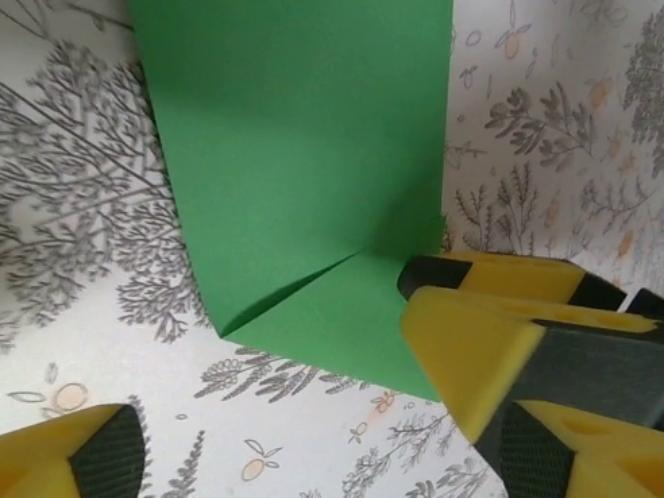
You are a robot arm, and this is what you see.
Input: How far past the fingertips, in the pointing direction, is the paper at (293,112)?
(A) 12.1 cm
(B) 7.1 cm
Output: (B)
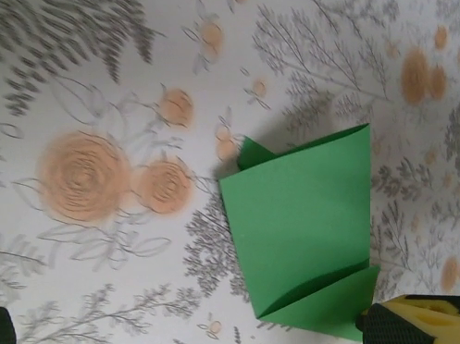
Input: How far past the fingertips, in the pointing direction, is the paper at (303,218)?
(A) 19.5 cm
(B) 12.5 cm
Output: (B)
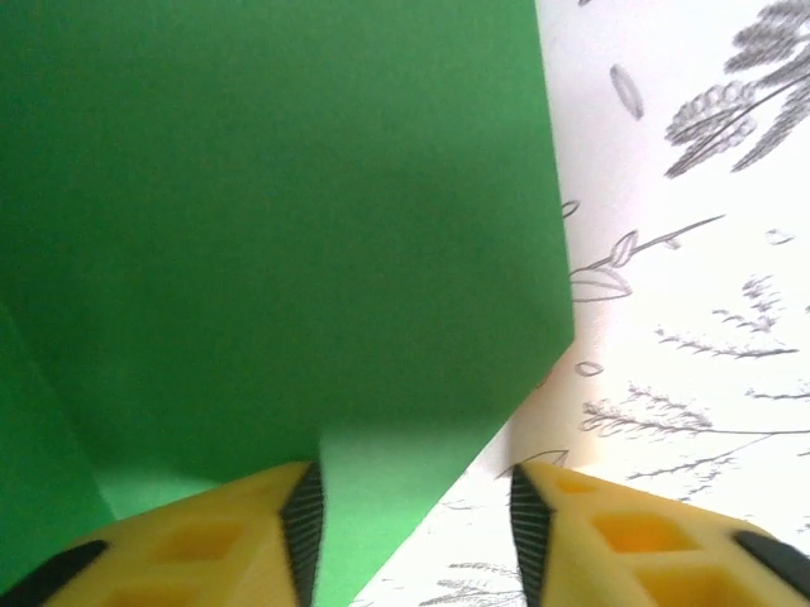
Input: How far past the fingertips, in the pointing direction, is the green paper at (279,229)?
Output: 0.9 cm
